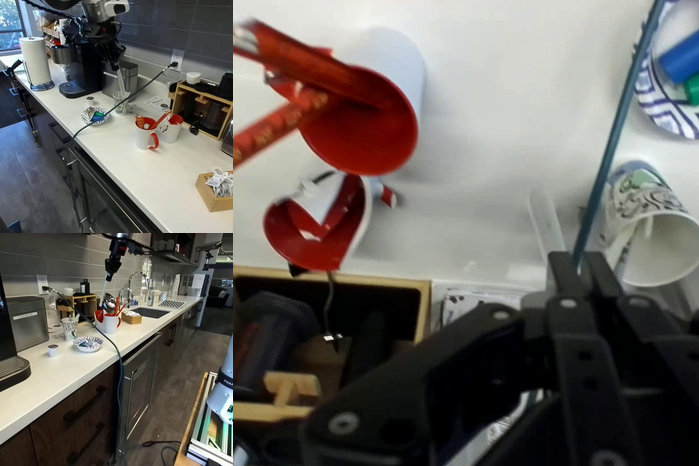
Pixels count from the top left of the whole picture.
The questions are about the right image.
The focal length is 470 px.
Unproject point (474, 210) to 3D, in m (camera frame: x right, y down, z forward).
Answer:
(0.010, -0.025, 0.538)

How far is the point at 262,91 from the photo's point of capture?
0.464 metres

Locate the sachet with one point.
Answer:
(546, 223)

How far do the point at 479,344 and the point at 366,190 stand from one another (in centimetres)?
38.3

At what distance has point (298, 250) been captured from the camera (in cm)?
45.6

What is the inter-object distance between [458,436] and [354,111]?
13.43 inches

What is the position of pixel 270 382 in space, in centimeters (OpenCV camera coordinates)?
(-21.8, 16.7, 53.9)

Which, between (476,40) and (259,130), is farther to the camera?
(476,40)

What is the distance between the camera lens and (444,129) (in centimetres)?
47.6

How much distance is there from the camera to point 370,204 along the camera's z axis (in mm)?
473

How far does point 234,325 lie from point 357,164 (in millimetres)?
356

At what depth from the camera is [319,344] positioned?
636 mm

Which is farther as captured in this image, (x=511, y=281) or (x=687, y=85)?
(x=511, y=281)

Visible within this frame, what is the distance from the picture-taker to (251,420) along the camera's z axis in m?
0.497

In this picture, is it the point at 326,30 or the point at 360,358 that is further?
the point at 360,358

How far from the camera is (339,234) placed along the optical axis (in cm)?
47.6

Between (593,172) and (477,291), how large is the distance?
0.713ft

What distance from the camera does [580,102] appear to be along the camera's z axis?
1.471 ft

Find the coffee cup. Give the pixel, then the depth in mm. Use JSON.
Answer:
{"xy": [665, 250], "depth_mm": 440}
